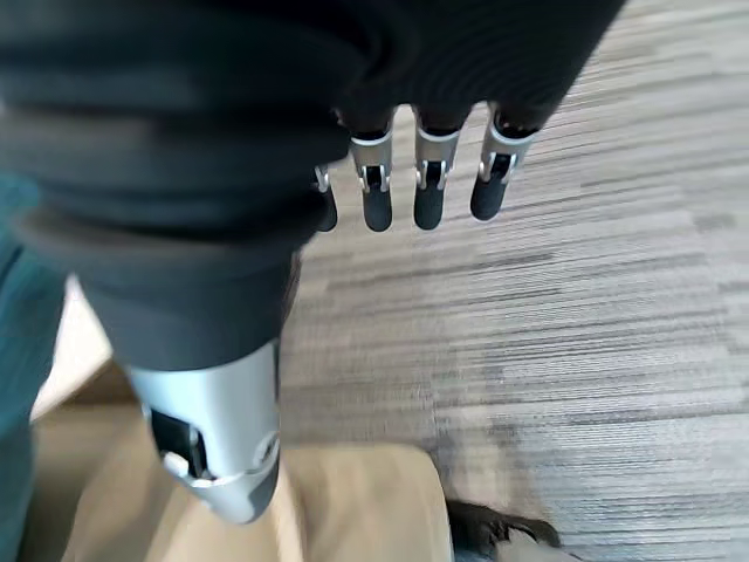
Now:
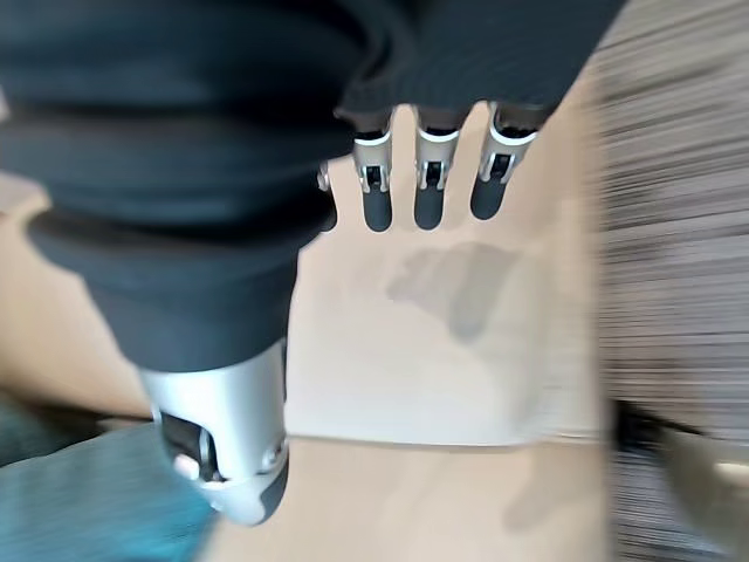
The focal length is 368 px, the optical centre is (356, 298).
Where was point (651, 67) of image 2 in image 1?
[485, 244]
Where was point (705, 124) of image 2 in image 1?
[531, 305]
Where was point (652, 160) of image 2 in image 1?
[490, 335]
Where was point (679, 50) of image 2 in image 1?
[508, 232]
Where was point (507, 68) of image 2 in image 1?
on the gripper
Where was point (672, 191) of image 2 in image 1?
[508, 368]
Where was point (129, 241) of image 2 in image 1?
on the gripper
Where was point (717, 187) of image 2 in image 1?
[545, 369]
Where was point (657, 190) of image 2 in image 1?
[495, 366]
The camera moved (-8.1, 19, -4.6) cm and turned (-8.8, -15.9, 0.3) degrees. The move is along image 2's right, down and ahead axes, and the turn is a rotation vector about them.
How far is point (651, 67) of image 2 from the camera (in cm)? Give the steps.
Same point in image 1: (485, 244)
Lens distortion: small
Corrected for the turn = (485, 244) rotated by (8.8, 15.9, -0.3) degrees = (624, 169)
Parallax in y = 169 - 67 = 102 px
Pixels from centre = 169 - 298 = -129 px
Depth = (focal length · move down - pixels from centre · move ahead) / parallax = (368 · 19 - (-129) · (-4.6)) / 102 = (6992 - 593.4) / 102 = 6398.6 / 102 = 62.7 cm
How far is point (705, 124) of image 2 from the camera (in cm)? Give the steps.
Same point in image 1: (531, 305)
Lens distortion: small
Corrected for the turn = (531, 305) rotated by (8.8, 15.9, -0.3) degrees = (683, 242)
Parallax in y = 242 - 124 = 118 px
Pixels from centre = 242 - 298 = -56 px
Depth = (focal length · move down - pixels from centre · move ahead) / parallax = (368 · 19 - (-56) · (-4.6)) / 118 = (6992 - 257.6) / 118 = 6734.4 / 118 = 57.1 cm
